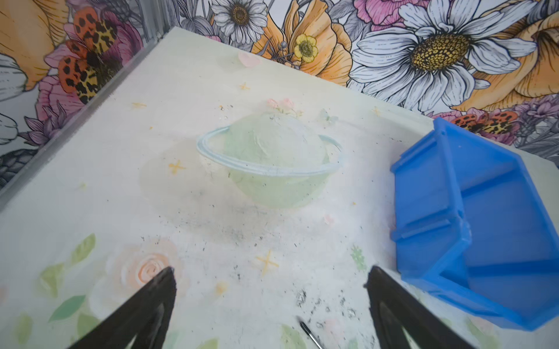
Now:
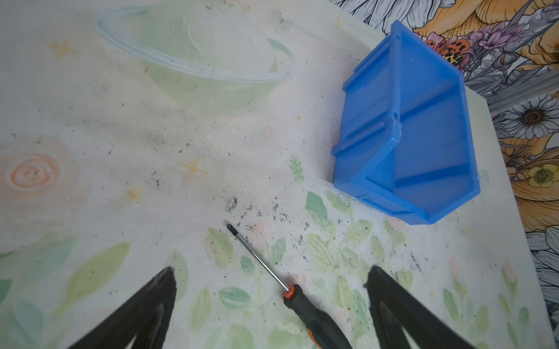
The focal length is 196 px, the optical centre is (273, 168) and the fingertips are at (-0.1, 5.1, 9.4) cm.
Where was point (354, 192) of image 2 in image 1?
[426, 287]
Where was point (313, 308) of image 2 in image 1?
out of view
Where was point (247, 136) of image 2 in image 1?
[309, 226]
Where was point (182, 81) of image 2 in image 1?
[255, 181]
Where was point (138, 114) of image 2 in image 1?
[223, 213]
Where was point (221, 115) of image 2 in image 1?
[286, 208]
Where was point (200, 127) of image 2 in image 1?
[270, 220]
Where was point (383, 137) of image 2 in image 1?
[450, 233]
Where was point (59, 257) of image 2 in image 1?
out of view
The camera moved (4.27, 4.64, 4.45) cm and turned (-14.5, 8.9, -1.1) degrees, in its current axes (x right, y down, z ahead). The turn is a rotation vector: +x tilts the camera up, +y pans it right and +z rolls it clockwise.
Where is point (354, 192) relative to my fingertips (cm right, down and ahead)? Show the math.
In image 1: (426, 287)
Lens distortion: small, but non-square pixels can throw off triangulation
Depth by eye ~ 26.9 cm
Right of the camera ~ 11.2 cm
Down from the camera ~ 3.0 cm
From the fingertips = (right, down, depth) - fingertips = (11.2, 3.0, 26.9) - (-0.1, 5.1, 9.4) = (11.3, -2.1, 17.5) cm
Between the fingers? no
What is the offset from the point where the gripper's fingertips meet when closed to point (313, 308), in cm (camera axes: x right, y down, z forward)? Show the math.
In image 1: out of view, so can't triangulate
Depth by eye ~ 22.4 cm
Right of the camera ~ 4.6 cm
Down from the camera ~ 14.9 cm
From the fingertips = (right, down, depth) - fingertips = (4.6, 14.9, 22.4) - (-0.1, 5.1, 9.4) = (4.7, 9.8, 13.0) cm
Between the fingers? no
